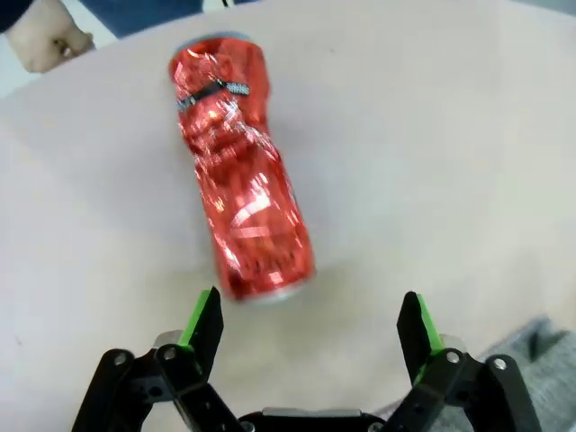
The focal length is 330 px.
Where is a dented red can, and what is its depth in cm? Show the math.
Location: (242, 211)
Edges: (196, 177), (280, 156)
Apparent size = √((280 − 196)² + (177 − 156)²) = 87 px
Real size ≈ 4.1 cm
Distance from the camera = focal length × real size / apparent size = 330 × 4.1 / 87 = 15.6 cm
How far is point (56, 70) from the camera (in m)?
0.164
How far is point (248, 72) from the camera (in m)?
0.145
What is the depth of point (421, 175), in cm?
20.4
